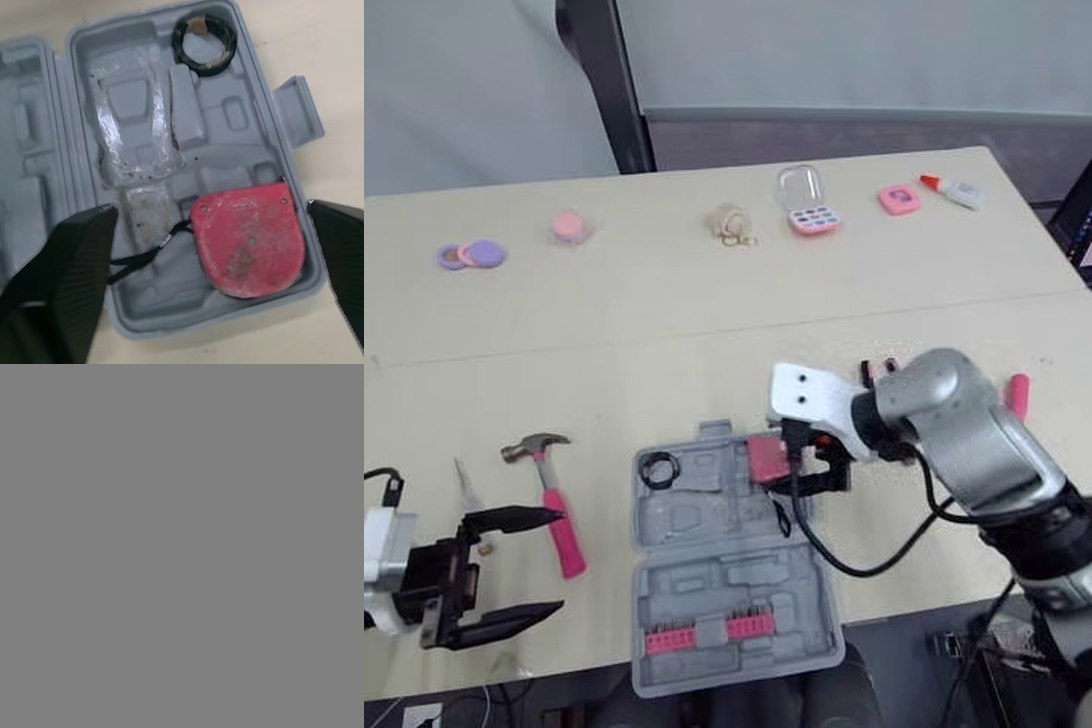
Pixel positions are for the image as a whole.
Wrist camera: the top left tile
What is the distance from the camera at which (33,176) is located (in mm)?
186

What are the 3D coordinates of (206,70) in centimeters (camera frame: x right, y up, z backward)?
(1.6, 7.3, -19.6)

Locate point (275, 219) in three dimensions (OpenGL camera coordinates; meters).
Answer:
(0.052, -0.021, -0.166)

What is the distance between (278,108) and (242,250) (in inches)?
3.47

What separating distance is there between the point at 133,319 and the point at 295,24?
22.9 cm

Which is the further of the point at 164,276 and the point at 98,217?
the point at 164,276

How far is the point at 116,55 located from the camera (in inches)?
8.31

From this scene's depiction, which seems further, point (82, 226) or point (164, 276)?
point (164, 276)

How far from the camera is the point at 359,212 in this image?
0.259 ft

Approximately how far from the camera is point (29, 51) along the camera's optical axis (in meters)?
0.200

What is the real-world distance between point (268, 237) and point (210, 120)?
8.1 cm

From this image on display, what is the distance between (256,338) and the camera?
0.173 meters

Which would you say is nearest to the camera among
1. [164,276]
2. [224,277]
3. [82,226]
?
[82,226]

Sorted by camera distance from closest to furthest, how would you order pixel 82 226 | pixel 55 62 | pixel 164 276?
pixel 82 226, pixel 164 276, pixel 55 62

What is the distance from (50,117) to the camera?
0.188m

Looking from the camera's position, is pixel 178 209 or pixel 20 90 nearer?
pixel 178 209

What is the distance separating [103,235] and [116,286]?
0.091 m

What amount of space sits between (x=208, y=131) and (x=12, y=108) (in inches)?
5.29

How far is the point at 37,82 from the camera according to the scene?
20.4 cm

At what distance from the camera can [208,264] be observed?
6.13 inches

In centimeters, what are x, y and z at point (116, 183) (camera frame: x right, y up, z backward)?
(-4.1, -0.1, -18.7)

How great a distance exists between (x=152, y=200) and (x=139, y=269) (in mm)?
42

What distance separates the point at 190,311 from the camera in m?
0.162
